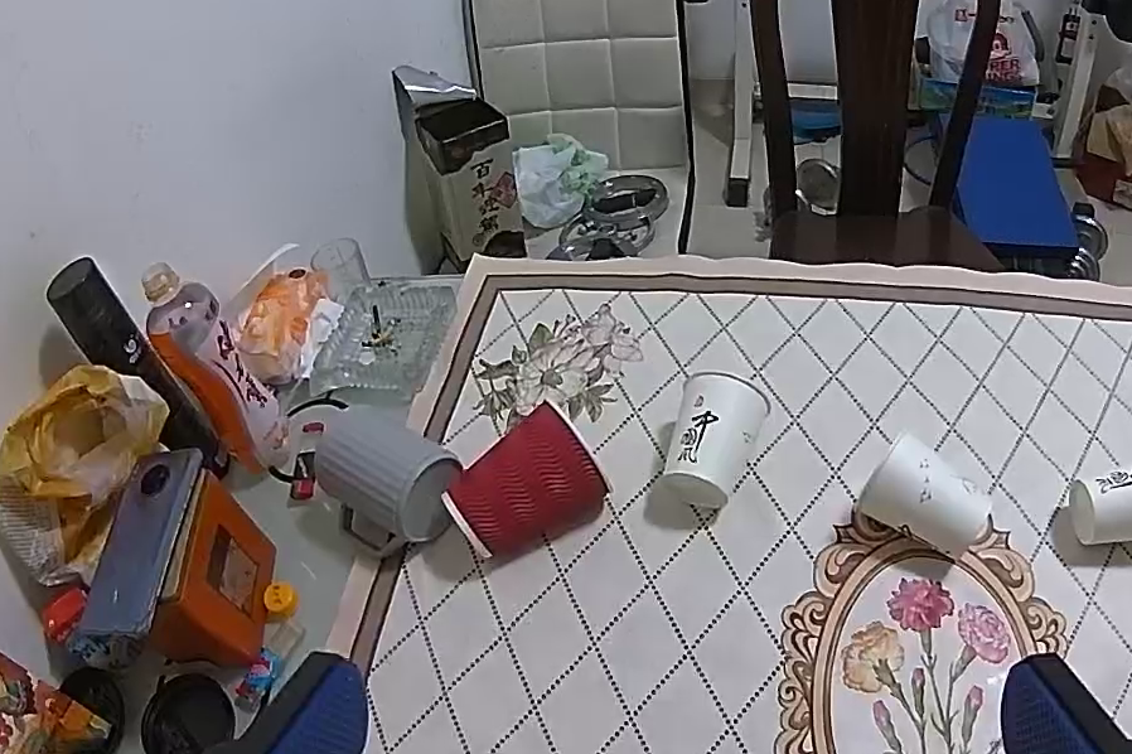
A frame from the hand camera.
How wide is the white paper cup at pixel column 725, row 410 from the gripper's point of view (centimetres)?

roughly 6.1 cm

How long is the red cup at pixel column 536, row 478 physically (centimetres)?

roughly 11.0 cm

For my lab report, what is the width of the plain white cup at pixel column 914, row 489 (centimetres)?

roughly 5.5 cm

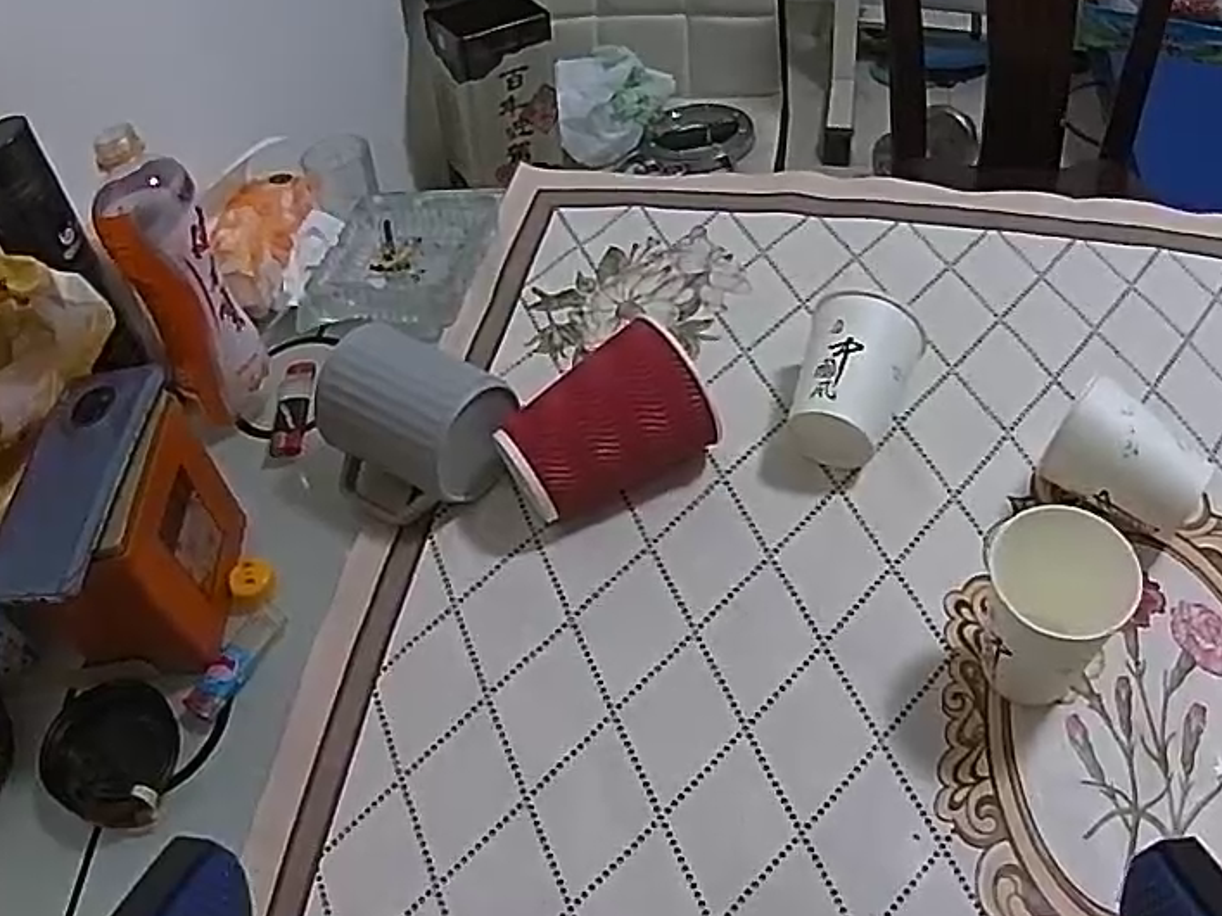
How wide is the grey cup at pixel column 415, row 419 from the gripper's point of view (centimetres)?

roughly 12.2 cm

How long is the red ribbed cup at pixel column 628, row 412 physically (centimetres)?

roughly 11.5 cm

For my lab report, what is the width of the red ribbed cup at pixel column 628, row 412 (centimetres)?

roughly 7.5 cm

